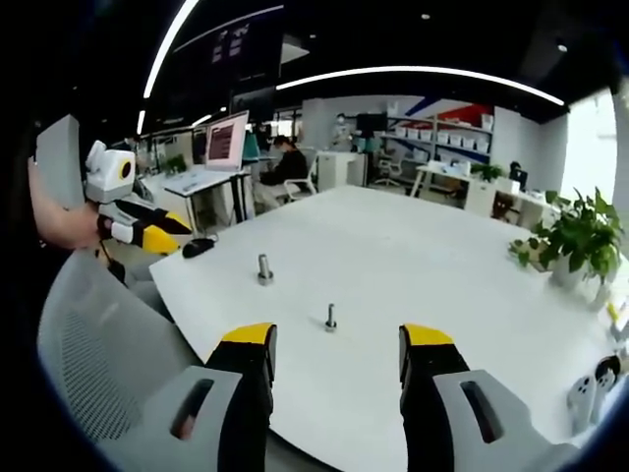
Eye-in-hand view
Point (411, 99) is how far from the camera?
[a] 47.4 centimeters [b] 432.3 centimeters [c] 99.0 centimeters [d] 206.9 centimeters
b
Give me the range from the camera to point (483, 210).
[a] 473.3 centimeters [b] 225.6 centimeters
b
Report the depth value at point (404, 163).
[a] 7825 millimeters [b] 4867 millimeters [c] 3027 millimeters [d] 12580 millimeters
b
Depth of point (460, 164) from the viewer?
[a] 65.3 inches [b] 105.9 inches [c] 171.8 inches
b
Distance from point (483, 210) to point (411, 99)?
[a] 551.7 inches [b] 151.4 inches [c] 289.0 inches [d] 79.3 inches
b
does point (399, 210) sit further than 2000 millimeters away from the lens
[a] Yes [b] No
b
